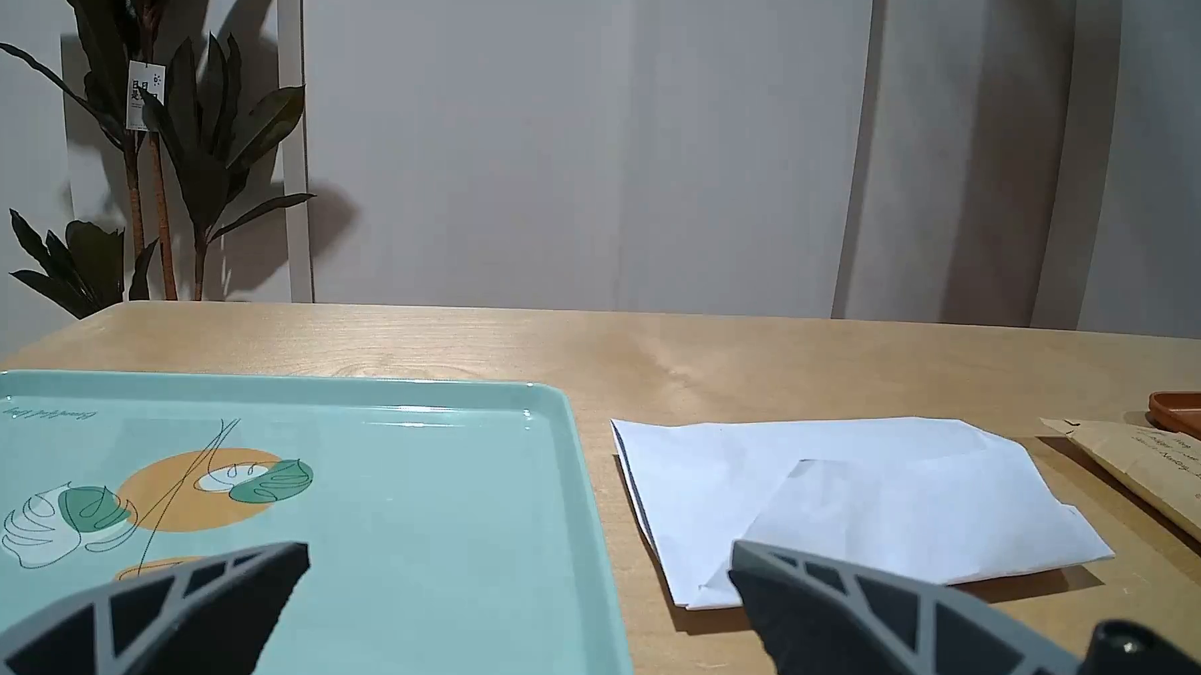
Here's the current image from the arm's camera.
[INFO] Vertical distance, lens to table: 0.146 m
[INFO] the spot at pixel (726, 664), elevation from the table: 0.000 m
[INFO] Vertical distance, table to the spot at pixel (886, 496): 0.031 m
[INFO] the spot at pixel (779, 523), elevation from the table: 0.031 m
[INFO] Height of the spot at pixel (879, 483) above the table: 0.034 m
